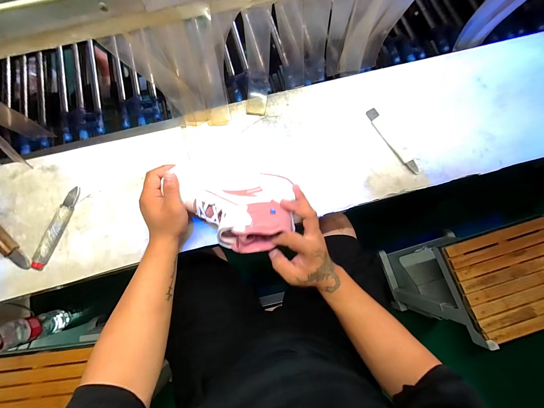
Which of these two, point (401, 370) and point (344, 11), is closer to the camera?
point (401, 370)

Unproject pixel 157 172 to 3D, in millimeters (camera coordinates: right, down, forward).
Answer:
(-197, -54, 396)

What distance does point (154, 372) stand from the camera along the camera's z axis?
334mm

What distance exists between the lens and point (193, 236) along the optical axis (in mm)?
452

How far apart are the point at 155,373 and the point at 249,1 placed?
1.836 feet

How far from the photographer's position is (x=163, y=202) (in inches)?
14.70

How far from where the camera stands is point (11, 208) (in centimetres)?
47.1

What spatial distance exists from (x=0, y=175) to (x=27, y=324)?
0.81 meters

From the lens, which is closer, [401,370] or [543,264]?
[401,370]

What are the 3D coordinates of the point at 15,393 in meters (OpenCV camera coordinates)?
(-0.687, 0.509, 0.616)

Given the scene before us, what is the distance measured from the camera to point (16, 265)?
1.457 feet

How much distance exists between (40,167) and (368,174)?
2.273 feet

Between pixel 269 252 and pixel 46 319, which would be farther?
pixel 46 319

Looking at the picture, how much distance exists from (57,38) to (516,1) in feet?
2.67

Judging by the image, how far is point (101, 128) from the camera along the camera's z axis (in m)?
0.56

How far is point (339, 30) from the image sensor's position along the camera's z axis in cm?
44.6

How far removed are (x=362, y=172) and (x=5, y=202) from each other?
2.416 ft

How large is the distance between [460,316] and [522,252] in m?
0.25

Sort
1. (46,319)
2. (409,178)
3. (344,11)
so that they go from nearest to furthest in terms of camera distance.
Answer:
(344,11), (409,178), (46,319)

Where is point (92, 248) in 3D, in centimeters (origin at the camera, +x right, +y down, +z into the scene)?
(-34.7, 8.7, 44.6)

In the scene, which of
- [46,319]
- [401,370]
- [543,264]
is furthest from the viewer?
[46,319]

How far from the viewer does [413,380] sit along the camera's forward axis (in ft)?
1.09

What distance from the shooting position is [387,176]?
47.0 cm
